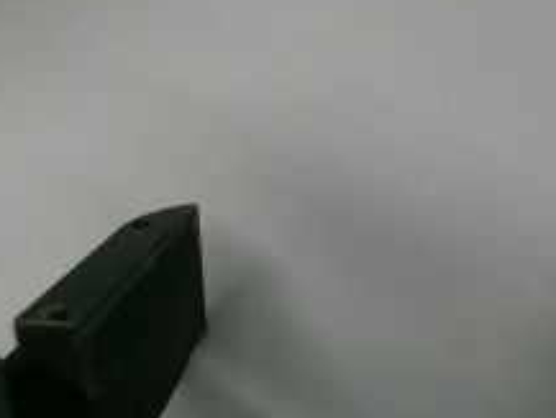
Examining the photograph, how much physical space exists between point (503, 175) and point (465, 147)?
0.010 metres

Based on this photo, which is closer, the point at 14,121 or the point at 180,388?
the point at 180,388

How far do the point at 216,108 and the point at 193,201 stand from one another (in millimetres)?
24

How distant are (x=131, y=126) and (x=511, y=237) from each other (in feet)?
0.278

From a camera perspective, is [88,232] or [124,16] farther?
[124,16]

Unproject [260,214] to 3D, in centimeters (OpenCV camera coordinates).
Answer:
(-0.3, 0.1, 11.4)

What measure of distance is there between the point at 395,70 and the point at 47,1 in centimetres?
9.3

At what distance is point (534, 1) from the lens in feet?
0.432

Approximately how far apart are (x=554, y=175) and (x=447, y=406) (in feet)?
0.171

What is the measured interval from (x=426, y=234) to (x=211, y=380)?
48 mm

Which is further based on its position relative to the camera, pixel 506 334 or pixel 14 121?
pixel 14 121

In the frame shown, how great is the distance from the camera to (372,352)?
9.8cm

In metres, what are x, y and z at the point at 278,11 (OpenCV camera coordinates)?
(0.000, -0.050, 0.141)

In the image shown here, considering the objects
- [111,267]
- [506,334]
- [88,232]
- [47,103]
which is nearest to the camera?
[111,267]

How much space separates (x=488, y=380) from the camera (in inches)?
3.65

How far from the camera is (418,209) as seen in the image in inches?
4.32

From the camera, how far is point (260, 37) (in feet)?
0.450

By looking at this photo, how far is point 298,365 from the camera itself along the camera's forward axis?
9.9cm

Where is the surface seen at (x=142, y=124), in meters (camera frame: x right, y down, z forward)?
(-0.029, -0.019, 0.129)

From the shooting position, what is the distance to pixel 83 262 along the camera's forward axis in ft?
0.246

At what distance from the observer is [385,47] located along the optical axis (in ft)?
0.429

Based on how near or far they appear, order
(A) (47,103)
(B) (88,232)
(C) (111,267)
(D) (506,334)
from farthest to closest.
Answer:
1. (A) (47,103)
2. (B) (88,232)
3. (D) (506,334)
4. (C) (111,267)

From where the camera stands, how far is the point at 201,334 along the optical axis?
103 millimetres
